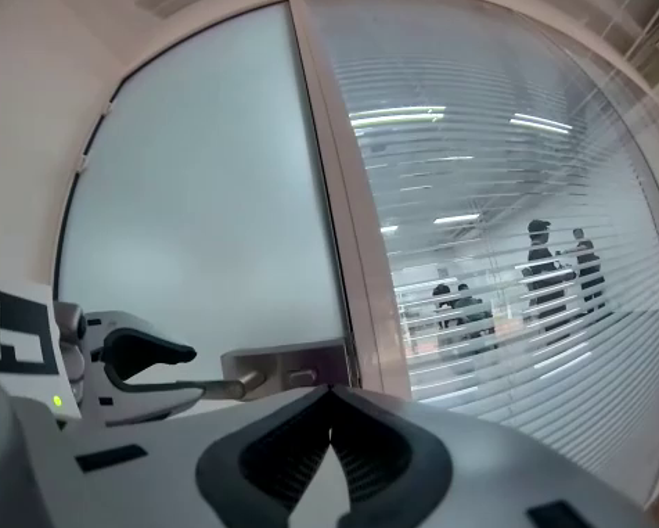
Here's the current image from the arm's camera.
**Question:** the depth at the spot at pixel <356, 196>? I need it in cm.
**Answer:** It's roughly 26.4 centimetres from the lens.

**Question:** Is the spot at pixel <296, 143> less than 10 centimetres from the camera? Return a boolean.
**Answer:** False

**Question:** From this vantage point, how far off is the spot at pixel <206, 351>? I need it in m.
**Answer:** Depth: 0.281 metres.

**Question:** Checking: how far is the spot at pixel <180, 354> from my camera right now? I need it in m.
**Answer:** Roughly 0.179 metres from the viewpoint.

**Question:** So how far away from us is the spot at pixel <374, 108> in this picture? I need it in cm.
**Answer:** Somewhere near 31.8 centimetres.

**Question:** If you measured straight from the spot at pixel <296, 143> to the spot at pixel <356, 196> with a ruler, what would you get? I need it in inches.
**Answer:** That's roughly 6.5 inches.

